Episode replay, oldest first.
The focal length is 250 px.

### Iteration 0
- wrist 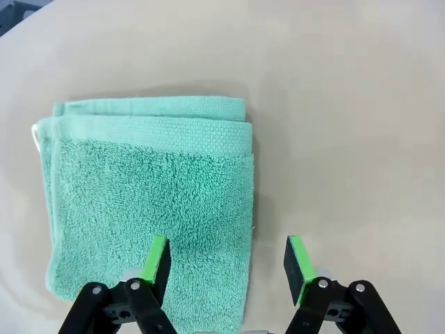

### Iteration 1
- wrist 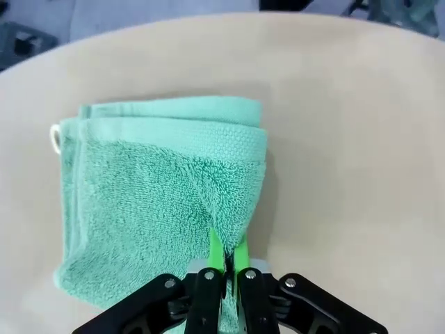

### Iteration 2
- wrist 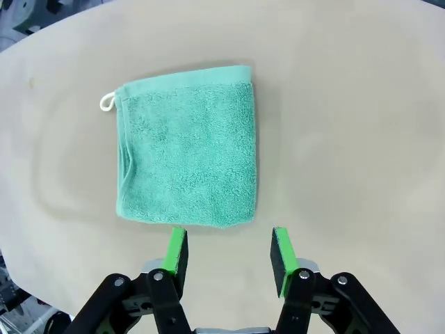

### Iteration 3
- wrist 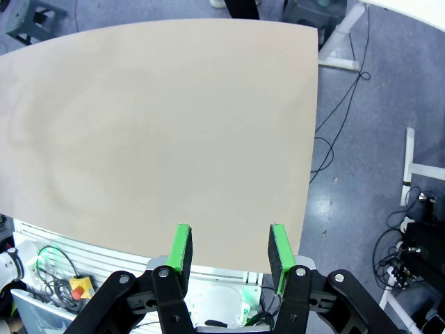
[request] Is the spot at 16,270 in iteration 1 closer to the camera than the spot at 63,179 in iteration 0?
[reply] no
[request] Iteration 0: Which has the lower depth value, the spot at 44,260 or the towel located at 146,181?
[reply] the towel located at 146,181
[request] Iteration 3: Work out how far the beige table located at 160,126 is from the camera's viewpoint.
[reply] ~56.6 cm
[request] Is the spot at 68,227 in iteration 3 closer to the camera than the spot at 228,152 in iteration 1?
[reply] no
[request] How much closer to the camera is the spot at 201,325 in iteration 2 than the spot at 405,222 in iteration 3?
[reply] 95.6 cm
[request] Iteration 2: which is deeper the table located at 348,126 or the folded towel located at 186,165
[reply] the folded towel
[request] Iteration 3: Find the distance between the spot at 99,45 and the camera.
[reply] ~56.3 cm
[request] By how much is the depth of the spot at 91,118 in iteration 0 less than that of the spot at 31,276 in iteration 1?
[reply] 6.5 cm
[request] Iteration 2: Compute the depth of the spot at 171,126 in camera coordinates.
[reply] ~29.7 cm
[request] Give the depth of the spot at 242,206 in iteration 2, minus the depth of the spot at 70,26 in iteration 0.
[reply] 11.4 cm
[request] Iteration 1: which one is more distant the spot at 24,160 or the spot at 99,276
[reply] the spot at 24,160
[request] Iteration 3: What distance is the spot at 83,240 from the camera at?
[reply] ~62.4 cm
